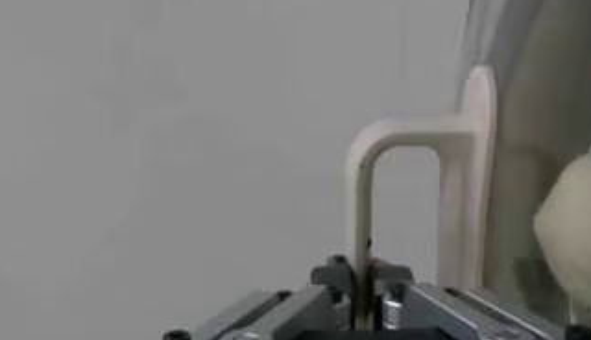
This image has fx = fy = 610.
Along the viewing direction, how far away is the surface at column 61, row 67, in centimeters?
52.3

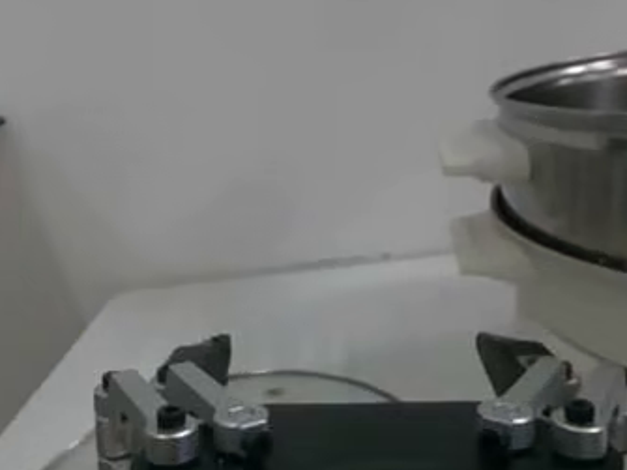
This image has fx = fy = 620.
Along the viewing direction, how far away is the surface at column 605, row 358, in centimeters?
30.9

